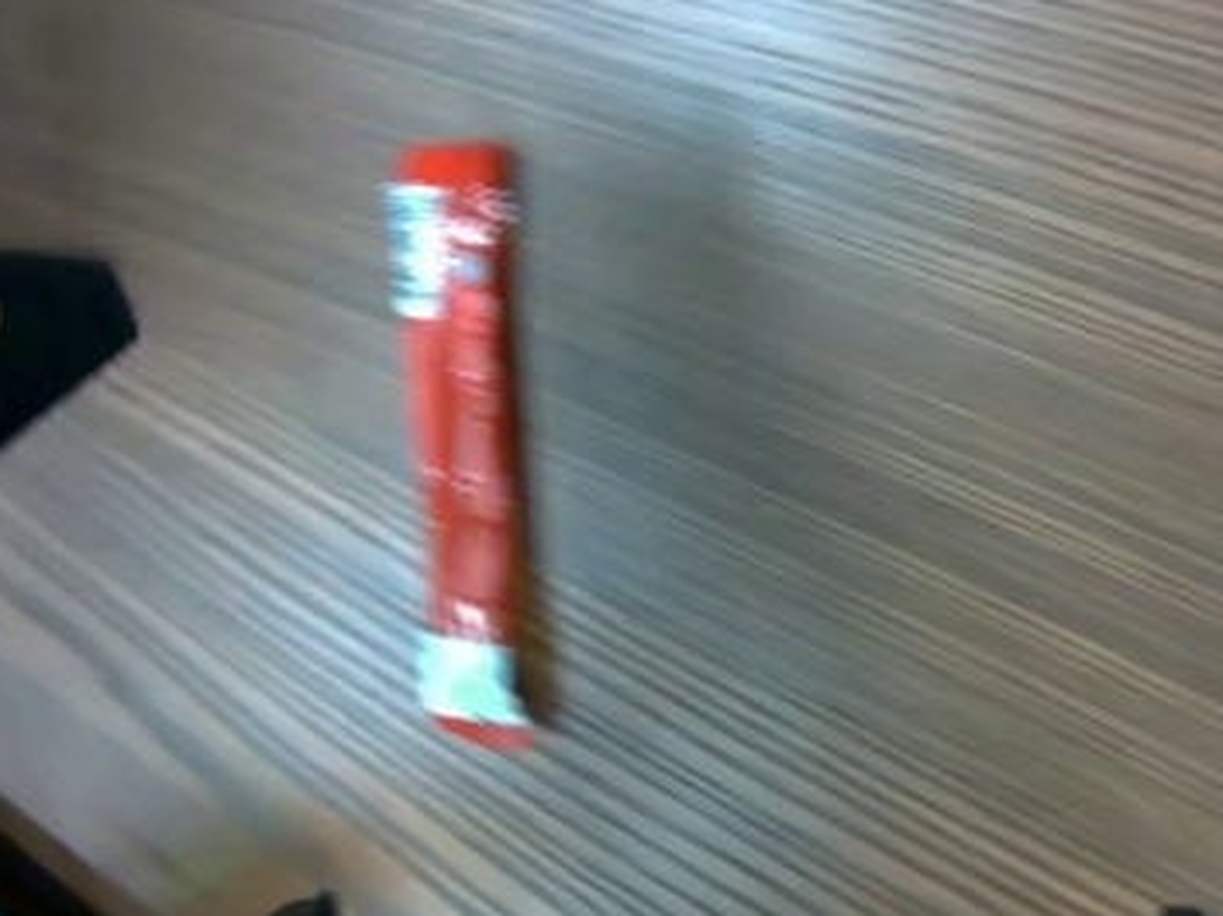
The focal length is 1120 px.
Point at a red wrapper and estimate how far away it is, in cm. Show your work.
Position in the image: (453, 208)
Endpoints: (445, 145), (485, 743)
Size in the image = √((485 - 445)² + (743 - 145)²) = 599 px
Real size ≈ 15.9 cm
Distance = focal length · real size / size in the image = 1120 · 15.9 / 599 = 29.7 cm
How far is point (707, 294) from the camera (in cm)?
25.3
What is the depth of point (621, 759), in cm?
29.2
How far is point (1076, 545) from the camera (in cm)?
22.7
